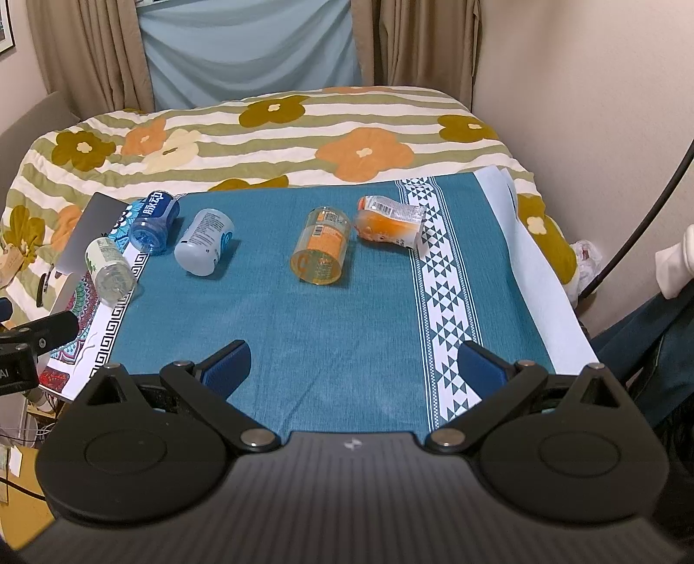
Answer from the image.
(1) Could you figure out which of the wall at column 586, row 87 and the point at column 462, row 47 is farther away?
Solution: The point at column 462, row 47 sits farther back.
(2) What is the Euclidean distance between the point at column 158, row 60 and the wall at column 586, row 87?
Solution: Roughly 1.861 meters.
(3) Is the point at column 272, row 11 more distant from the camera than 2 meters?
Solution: No.
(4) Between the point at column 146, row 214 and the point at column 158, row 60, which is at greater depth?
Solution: It would be the point at column 158, row 60.
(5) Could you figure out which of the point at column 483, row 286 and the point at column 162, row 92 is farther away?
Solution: The point at column 162, row 92 is the more distant one.
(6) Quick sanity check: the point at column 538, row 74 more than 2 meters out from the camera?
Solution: No.
